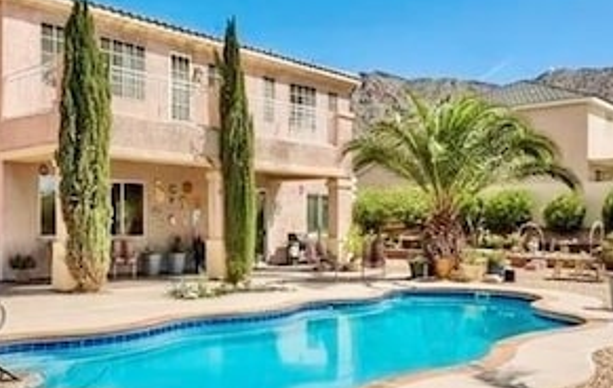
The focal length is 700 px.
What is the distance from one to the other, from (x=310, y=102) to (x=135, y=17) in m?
8.15

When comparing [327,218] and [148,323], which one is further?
[327,218]

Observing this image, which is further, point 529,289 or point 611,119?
point 611,119

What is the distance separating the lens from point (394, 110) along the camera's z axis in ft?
68.9

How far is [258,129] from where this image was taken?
71.6 ft

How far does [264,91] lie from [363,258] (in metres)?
6.20

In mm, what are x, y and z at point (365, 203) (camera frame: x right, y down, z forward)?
(2630, 409, 34265)

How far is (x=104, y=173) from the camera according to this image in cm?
1490

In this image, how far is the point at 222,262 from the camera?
57.9ft

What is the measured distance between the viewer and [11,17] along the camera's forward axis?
1550cm

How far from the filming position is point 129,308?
12.7m

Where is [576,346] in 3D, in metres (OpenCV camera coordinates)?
(3.57, 2.06, 10.38)

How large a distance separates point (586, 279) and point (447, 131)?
5.61m

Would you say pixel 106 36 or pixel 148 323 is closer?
pixel 148 323

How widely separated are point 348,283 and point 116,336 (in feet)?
28.0

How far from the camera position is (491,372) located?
852cm

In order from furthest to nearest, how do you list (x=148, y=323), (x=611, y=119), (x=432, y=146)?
1. (x=611, y=119)
2. (x=432, y=146)
3. (x=148, y=323)

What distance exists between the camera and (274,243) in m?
24.5

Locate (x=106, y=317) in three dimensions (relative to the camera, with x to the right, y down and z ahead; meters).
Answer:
(-3.43, 2.11, 11.59)

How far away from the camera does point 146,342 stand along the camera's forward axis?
11.0 m

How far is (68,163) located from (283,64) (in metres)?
10.1

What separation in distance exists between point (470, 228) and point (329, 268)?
8258mm

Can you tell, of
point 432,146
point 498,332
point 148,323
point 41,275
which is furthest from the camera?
point 432,146
